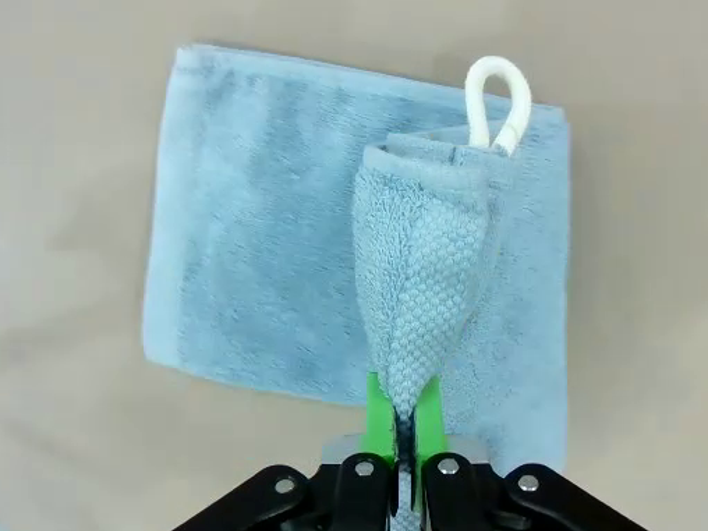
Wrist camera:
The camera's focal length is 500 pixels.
measured depth of the spot at pixel (116, 251): 26.2cm
estimated depth of the spot at pixel (640, 303): 23.9cm
distance camera to the spot at pixel (101, 247): 26.2cm
